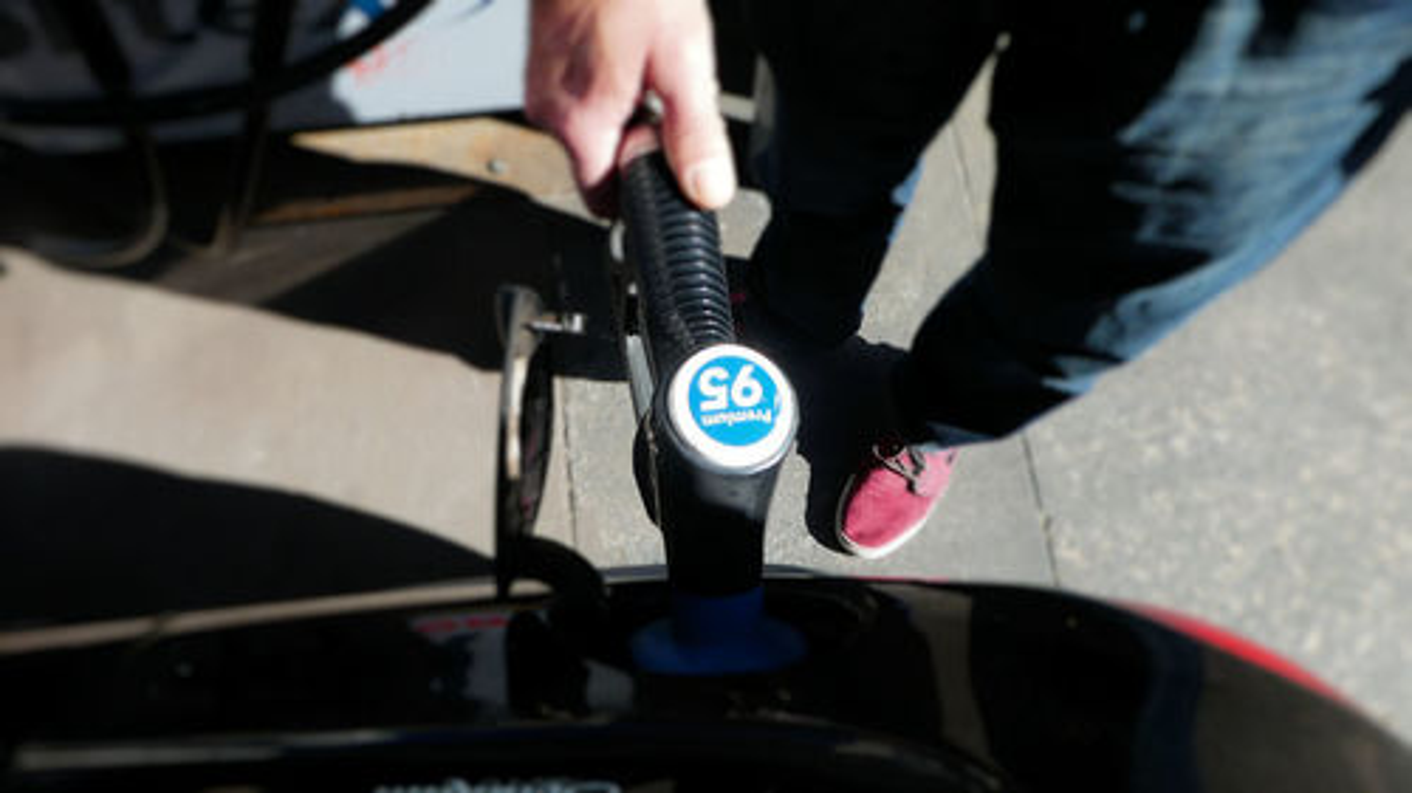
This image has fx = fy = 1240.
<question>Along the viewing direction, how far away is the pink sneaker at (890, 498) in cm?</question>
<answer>115.2cm</answer>
